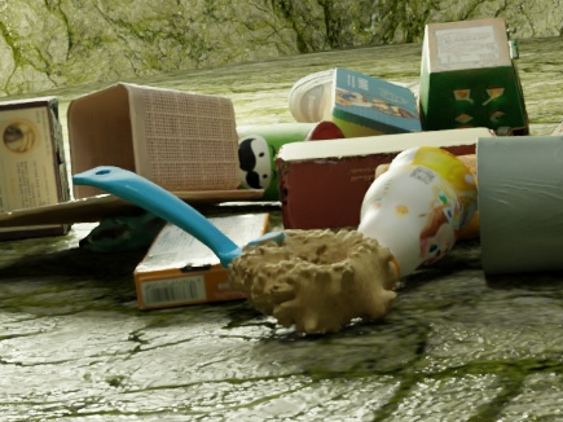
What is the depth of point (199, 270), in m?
0.773
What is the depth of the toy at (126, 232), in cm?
88.1
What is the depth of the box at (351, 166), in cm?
89.4
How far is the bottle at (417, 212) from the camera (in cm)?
73.3
